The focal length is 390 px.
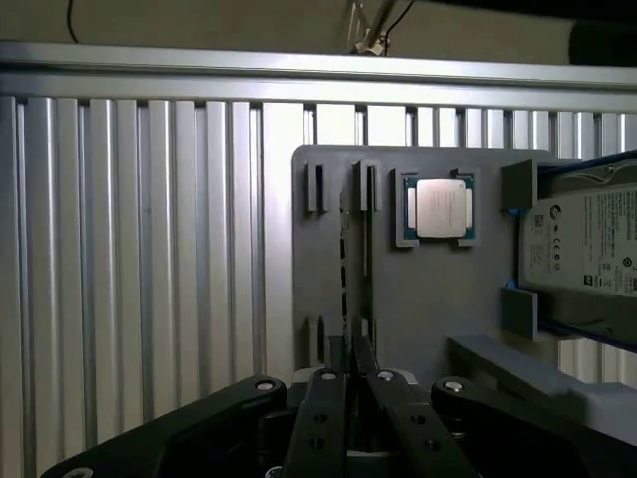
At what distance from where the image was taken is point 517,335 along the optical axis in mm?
283

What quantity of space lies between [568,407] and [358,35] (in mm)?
1124

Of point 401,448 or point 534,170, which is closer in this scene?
point 401,448

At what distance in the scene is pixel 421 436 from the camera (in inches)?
3.12

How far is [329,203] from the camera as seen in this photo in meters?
0.287

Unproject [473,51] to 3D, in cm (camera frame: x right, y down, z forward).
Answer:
(47.2, -58.4, 117.8)

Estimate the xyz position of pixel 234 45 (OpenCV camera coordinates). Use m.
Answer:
(-0.226, -0.538, 1.055)

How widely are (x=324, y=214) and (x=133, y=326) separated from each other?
0.522 ft

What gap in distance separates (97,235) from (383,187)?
20.9 cm

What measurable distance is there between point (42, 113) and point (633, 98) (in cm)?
46.6

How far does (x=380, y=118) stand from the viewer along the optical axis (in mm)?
299

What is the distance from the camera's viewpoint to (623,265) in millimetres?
210

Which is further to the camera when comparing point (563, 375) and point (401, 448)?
point (563, 375)

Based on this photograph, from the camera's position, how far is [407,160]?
29.4 centimetres

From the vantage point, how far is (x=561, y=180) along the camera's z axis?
0.253 meters

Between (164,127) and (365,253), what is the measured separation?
17.1 centimetres

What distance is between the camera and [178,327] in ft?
0.931

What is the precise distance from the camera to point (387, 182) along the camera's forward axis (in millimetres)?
290

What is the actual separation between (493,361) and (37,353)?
0.305 meters

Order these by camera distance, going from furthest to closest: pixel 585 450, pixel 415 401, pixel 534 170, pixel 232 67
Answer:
1. pixel 232 67
2. pixel 534 170
3. pixel 415 401
4. pixel 585 450

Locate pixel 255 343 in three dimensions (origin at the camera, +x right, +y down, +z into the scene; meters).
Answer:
(-0.046, 0.074, 0.291)

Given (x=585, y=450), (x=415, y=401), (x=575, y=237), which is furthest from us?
(x=575, y=237)
